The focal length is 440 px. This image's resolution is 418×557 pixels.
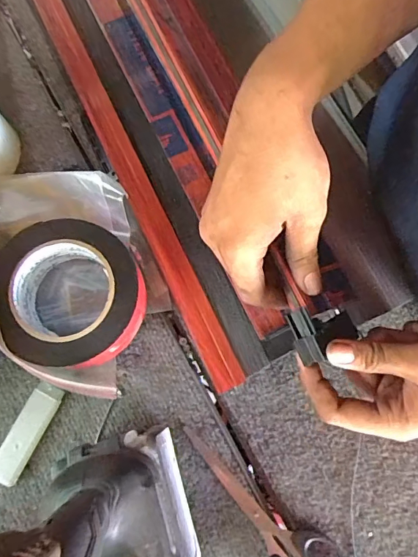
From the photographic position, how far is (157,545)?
0.252 metres

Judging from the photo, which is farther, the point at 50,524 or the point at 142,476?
the point at 142,476

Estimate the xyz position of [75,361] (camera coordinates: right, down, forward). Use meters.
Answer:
(-0.103, 0.064, 0.341)

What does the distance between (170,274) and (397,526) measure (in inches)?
11.33

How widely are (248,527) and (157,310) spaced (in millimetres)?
199

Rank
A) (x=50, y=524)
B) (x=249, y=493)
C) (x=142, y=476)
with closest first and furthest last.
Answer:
1. (x=50, y=524)
2. (x=142, y=476)
3. (x=249, y=493)

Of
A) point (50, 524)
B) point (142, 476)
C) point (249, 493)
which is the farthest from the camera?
point (249, 493)

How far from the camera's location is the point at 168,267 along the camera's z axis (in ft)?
1.271

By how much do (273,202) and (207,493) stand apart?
252 millimetres

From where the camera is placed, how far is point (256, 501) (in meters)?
0.368

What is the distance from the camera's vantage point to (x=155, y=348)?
399mm

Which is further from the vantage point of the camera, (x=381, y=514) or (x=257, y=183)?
(x=381, y=514)

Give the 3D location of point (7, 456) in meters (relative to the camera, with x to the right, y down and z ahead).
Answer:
(-0.170, 0.150, 0.371)

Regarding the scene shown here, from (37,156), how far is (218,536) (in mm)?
387

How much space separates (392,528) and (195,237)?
300mm

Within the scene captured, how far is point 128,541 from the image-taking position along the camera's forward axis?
9.77 inches

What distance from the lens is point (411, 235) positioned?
34.7 cm

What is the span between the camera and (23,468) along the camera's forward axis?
0.377 m

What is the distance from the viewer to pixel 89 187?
0.403m

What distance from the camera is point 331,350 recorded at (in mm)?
300

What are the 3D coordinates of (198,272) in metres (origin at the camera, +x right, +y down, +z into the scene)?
(-0.010, -0.005, 0.390)

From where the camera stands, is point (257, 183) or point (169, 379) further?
point (169, 379)

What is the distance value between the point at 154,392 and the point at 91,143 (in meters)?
0.249
